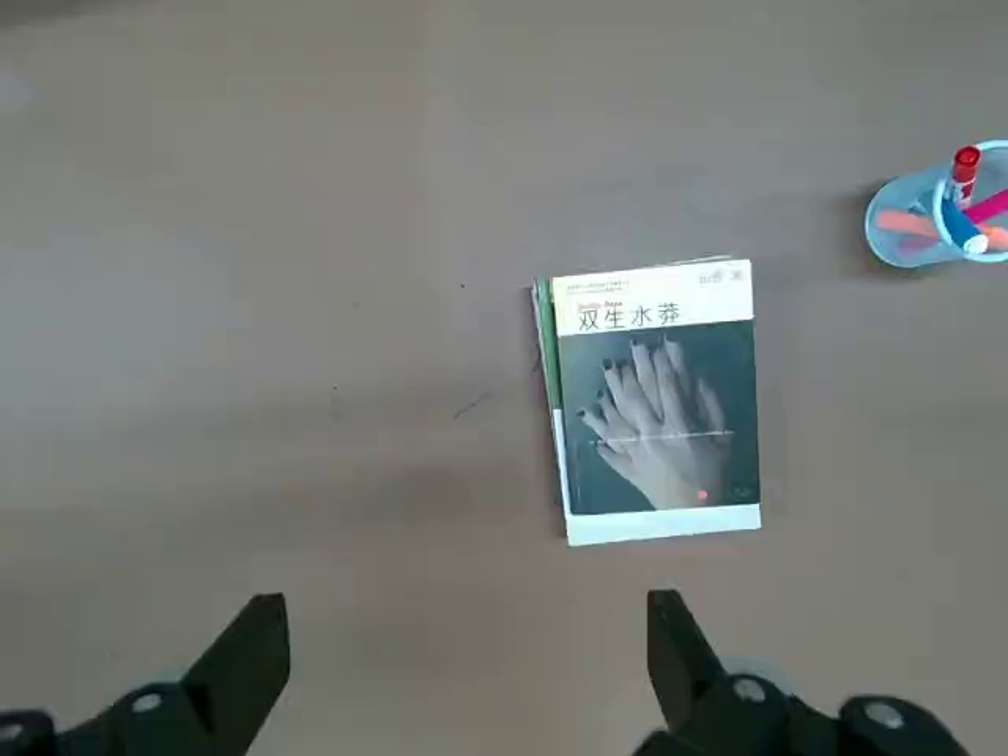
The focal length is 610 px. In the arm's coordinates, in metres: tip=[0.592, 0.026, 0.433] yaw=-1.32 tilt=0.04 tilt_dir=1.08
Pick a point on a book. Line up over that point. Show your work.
Book: at (671, 419)
Where the gripper would land: (513, 399)
Gap right in the image ≈ 0.137 m
Gap up in the image ≈ -0.011 m
Image right, in the arm's axes = (cos(yaw), sin(yaw)) = (cos(-1.32), sin(-1.32)) = (0.248, -0.969)
Image up, in the arm's axes = (-sin(yaw), cos(yaw)) = (0.969, 0.248)
Move = gap right × image right + gap up × image up = 0.137 × (0.248, -0.969) + (-0.011) × (0.969, 0.248) = (0.023, -0.135) m
New position = tip + move = (0.592, 0.026) + (0.023, -0.135) = (0.615, -0.109) m
Length of the move = √(0.023² + (-0.135)²) = 0.137 m
Lined up already (within 0.02 m)? 0.137 ≥ 0.02, so no
